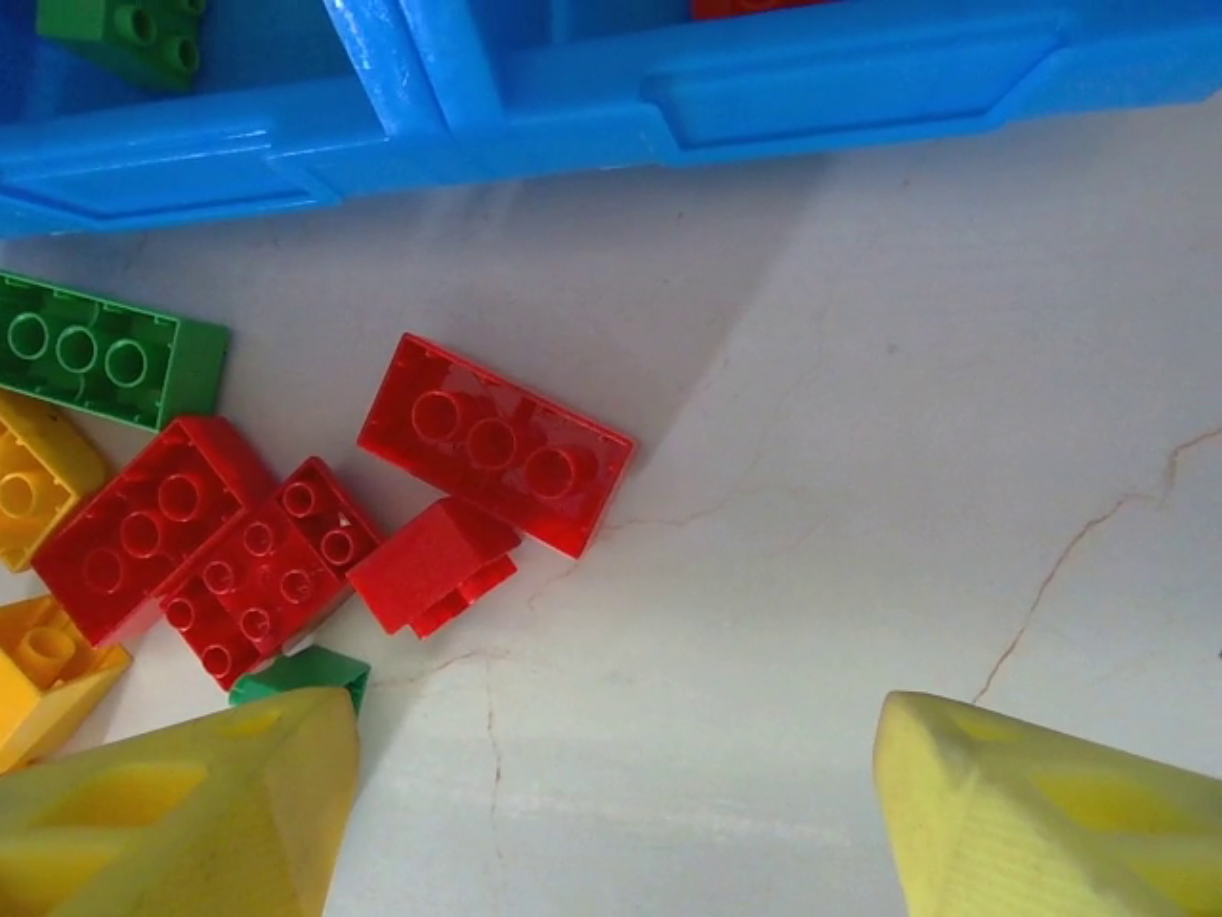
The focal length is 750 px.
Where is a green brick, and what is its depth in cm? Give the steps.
Location: (83, 352)
Opposite edges: (89, 412), (116, 303)
Size in the image = √((116 − 89)² + (412 − 303)²) = 112 px
Real size ≈ 3.1 cm
Depth = focal length × real size / size in the image = 750 × 3.1 / 112 = 20.8 cm
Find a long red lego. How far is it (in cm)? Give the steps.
Location: (197, 476)
Opposite edges: (68, 612), (245, 440)
Size in the image = √((245 − 68)² + (612 − 440)²) = 247 px
Real size ≈ 6.7 cm
Depth = focal length × real size / size in the image = 750 × 6.7 / 247 = 20.3 cm
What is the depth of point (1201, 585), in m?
0.178
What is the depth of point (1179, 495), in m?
0.178
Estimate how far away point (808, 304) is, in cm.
19.1
